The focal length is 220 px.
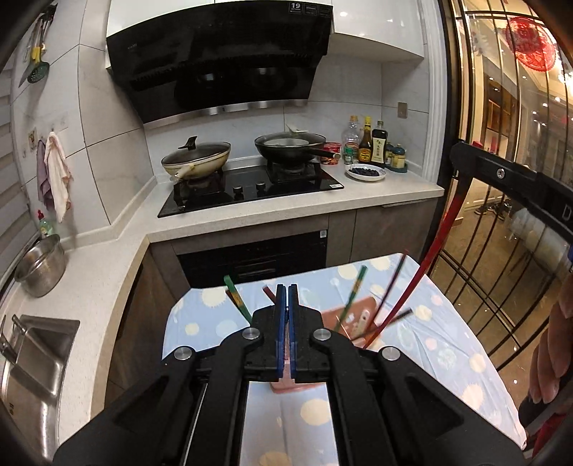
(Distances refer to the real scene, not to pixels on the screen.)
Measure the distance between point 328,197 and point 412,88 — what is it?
32.91 inches

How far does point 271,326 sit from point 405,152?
1318 mm

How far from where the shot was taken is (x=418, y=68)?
2.452 ft

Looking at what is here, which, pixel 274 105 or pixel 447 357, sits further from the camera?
pixel 274 105

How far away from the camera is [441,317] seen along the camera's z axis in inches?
15.82

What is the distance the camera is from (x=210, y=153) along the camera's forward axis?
2.687ft

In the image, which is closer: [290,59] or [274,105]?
[290,59]

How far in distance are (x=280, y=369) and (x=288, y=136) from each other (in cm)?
97.5

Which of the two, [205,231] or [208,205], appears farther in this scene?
[208,205]

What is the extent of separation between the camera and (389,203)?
84.2 centimetres

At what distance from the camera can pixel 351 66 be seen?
1.00m

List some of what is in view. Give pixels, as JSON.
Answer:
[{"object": "table", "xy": [466, 362]}]

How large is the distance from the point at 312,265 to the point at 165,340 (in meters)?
0.67

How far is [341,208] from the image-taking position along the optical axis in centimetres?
79.5

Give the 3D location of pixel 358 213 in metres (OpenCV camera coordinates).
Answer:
(0.285, -0.074, 0.842)

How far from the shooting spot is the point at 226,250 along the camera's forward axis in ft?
2.59

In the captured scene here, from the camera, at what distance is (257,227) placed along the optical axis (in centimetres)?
76.6

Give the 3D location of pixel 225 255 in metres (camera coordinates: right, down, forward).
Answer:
(-0.231, 0.084, 0.800)
